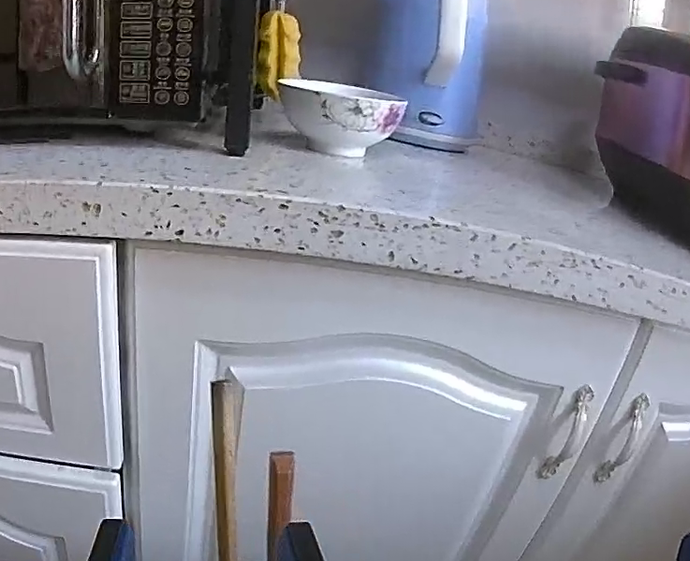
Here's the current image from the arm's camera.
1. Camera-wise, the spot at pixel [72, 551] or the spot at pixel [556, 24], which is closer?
the spot at pixel [72, 551]
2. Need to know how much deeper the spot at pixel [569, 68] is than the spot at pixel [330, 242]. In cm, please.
42.7 centimetres
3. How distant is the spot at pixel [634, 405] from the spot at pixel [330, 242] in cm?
34.4 centimetres
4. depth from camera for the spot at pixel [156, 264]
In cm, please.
41.2 centimetres
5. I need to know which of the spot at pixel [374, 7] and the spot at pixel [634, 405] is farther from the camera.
the spot at pixel [374, 7]
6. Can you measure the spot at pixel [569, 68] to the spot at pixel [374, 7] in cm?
31.4 centimetres
